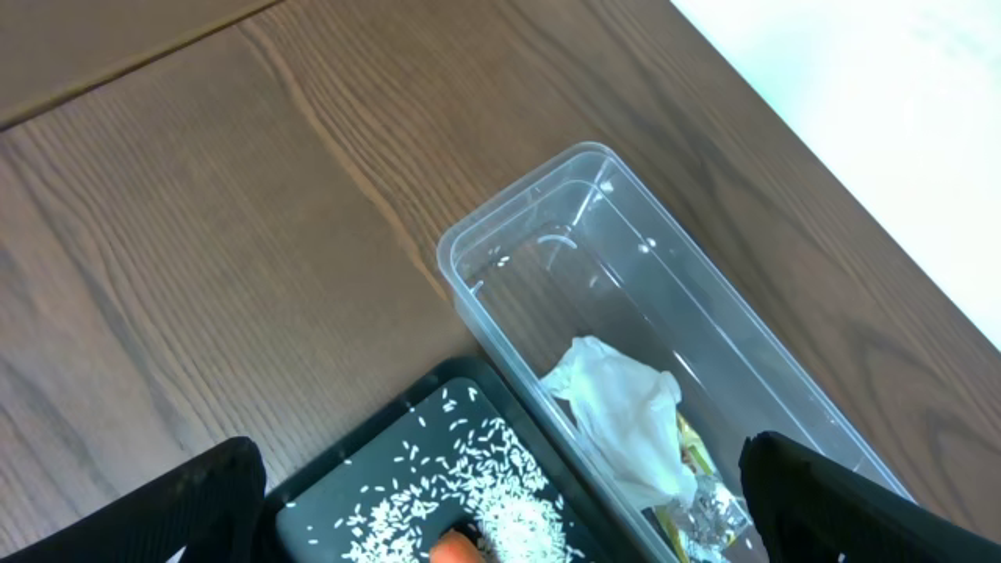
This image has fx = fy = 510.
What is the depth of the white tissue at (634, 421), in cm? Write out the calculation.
True size ≈ 12.4 cm
Endpoints: (569, 349), (695, 488)
Apparent size = √((695 - 569)² + (488 - 349)²) = 188 px
Distance = focal length × true size / apparent size = 510 × 12.4 / 188 = 33.6 cm
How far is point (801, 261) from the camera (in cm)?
43.3
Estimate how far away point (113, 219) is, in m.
0.363
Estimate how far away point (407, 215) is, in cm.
39.7
